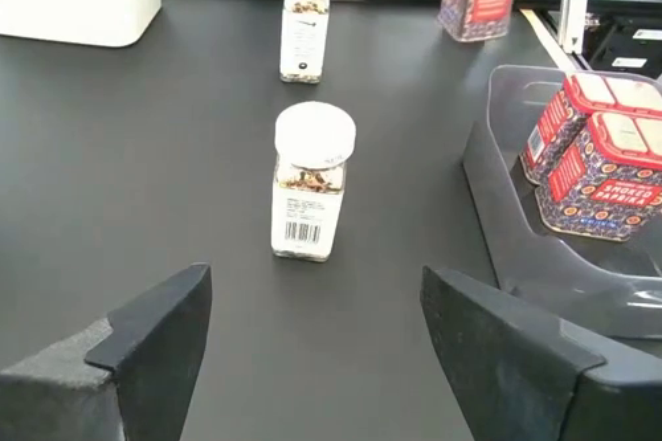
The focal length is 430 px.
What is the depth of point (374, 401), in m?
0.250
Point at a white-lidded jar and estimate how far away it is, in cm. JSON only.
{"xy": [315, 126], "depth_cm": 24.3}
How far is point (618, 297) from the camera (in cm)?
24.0
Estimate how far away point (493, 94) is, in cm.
35.1
